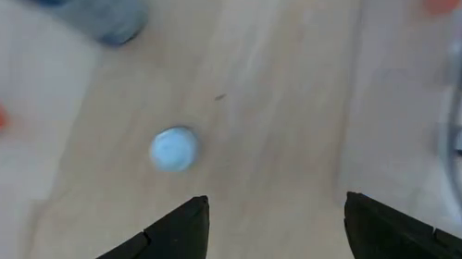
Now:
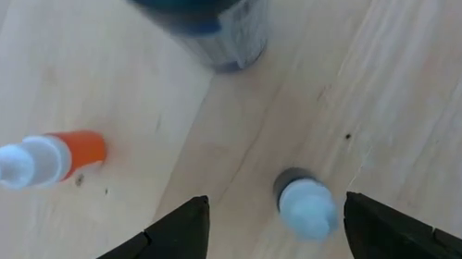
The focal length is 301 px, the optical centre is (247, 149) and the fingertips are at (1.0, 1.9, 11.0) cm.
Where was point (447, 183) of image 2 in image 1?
[297, 134]
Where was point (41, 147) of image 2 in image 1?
out of view
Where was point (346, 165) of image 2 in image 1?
[221, 121]
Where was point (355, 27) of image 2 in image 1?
[219, 9]
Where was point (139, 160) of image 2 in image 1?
[35, 127]
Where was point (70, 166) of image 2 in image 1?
out of view
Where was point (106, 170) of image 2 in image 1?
[5, 138]
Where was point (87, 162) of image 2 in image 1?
out of view
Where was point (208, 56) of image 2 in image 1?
[79, 29]
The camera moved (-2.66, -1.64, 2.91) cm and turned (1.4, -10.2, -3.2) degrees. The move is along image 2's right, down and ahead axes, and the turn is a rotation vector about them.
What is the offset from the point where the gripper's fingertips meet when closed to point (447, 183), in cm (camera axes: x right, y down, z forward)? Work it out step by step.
Match in image 1: (297, 134)
Lens distortion: small
Without the rotation = (297, 134) rotated by (-1.4, 10.2, 3.2) degrees = (355, 145)
Shift in x = 355 - 447 = -92 px
Pixels from centre = 355 - 247 = 108 px
Depth = (focal length * move right - pixels from centre * move ahead) / shift = (301 * (-2.66) - 108 * 2.91) / (-92) = (-800.66 - 314.28) / (-92) = -1114.94 / (-92) = 12.1 cm
Right of the camera = (x - centre x) * depth / focal length = (447 - 247) * 12.1 / 301 = 8.0 cm
Down from the camera = (y - centre y) * depth / focal length = (183 - 149) * 12.1 / 301 = 1.4 cm
Offset = (right, down, depth) - fingertips = (8.0, 1.4, 12.1) - (1.0, 1.9, 11.0) = (7.0, -0.5, 1.1) cm
If I closed now, would that point be between the fingertips? no
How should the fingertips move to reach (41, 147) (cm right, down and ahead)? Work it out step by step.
Match in image 1: out of view, so can't triangulate
Depth by eye ~ 9.7 cm
Right of the camera = (x - centre x) * depth / focal length = (41 - 247) * 9.7 / 301 = -6.6 cm
Down from the camera = (y - centre y) * depth / focal length = (147 - 149) * 9.7 / 301 = -0.1 cm
Offset = (right, down, depth) - fingertips = (-6.6, -0.1, 9.7) - (1.0, 1.9, 11.0) = (-7.6, -2.0, -1.3) cm
If I closed now, would that point be between the fingertips? no
